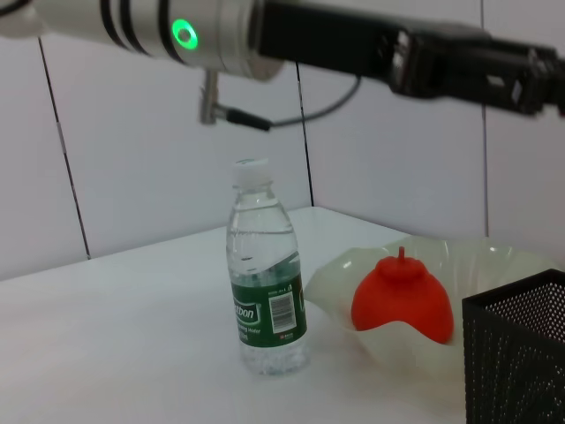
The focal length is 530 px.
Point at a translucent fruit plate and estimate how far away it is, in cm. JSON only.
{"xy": [477, 264], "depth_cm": 53.3}
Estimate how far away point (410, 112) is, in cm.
72.3
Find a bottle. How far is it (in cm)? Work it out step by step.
Location: (266, 283)
Endpoints: (249, 162), (279, 373)
Size in pixels = √((279 - 249)² + (373 - 162)²) = 213 px
Actual size ≈ 17.6 cm
Depth = focal length × actual size / size in pixels = 530 × 17.6 / 213 = 43.8 cm
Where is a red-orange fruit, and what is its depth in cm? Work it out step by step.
Location: (399, 298)
Endpoints: (358, 285), (448, 299)
Size in pixels = √((448 - 358)² + (299 - 285)²) = 91 px
Actual size ≈ 7.7 cm
Depth = focal length × actual size / size in pixels = 530 × 7.7 / 91 = 44.8 cm
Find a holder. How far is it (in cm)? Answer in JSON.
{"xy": [516, 349], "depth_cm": 26.4}
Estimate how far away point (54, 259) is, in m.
0.81
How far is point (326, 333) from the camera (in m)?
0.51
